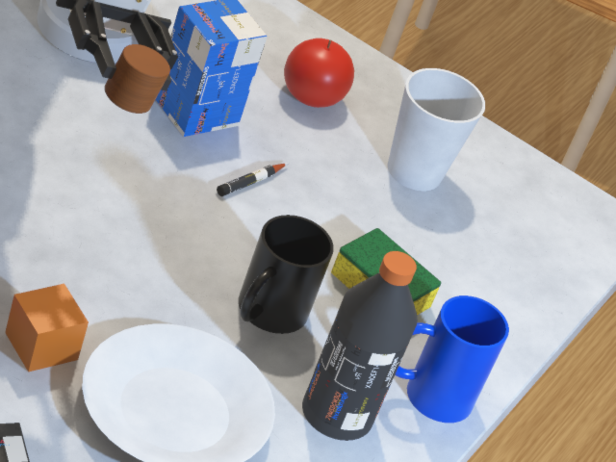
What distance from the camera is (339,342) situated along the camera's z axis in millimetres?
1755

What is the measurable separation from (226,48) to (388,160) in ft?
0.775

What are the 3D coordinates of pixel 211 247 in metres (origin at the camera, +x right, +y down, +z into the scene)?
(-0.096, 0.017, 1.962)

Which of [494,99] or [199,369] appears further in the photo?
[494,99]

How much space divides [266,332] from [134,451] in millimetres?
233

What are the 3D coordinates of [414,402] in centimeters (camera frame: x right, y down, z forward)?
(10.1, 16.4, 187.4)

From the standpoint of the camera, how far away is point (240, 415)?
70.71 inches

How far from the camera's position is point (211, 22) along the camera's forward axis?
202.2 centimetres

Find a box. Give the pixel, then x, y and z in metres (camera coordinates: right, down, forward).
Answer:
(212,65), at (-0.098, -0.169, 2.018)

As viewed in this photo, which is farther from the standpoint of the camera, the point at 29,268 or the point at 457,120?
the point at 457,120

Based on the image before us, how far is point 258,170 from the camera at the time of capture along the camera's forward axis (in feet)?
6.725

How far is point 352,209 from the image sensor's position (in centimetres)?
206.4

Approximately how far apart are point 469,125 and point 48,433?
1.921 feet

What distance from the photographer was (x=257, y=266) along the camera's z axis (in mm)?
1865

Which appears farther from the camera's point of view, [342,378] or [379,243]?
[379,243]

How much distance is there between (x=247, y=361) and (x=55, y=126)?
36.9 centimetres

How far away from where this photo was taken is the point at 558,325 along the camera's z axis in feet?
6.617

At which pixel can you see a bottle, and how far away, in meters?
[363, 351], 1.742 meters

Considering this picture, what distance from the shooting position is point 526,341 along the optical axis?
1.987 metres
